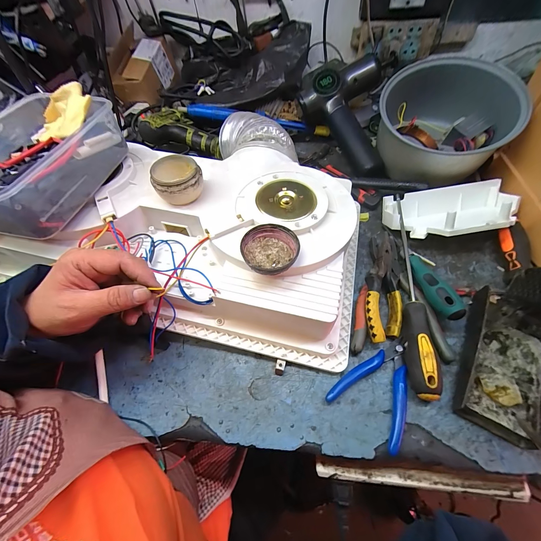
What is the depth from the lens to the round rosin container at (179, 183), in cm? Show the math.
Edge pixels: (149, 179), (203, 179)
True span across the view ≈ 7.1 cm
Apparent span = 203 − 149 = 54 px
Focal length ≈ 250 px
Distance = focal length × true span ÷ apparent span = 250 × 7.1 ÷ 54 = 32.9 cm
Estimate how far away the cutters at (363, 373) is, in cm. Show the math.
Edge pixels: (395, 340), (395, 455)
True span across the view ≈ 13.4 cm
Apparent span = 455 − 340 = 115 px
Distance = focal length × true span ÷ apparent span = 250 × 13.4 ÷ 115 = 29.1 cm
